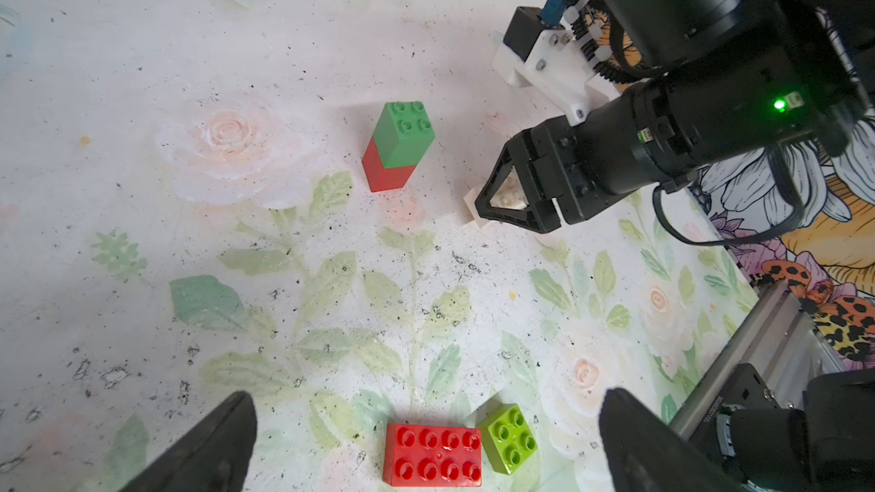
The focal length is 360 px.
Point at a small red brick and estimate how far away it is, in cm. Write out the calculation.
Location: (431, 456)
Edge pixels: (385, 455), (481, 455)
Size in the image = 481 − 385 = 96 px
Real size ≈ 6.6 cm
Distance from the camera = focal length × real size ÷ size in the image = 360 × 6.6 ÷ 96 = 24.8 cm
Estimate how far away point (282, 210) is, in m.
0.281
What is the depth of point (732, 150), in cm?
18.4
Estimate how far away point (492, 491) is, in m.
0.257
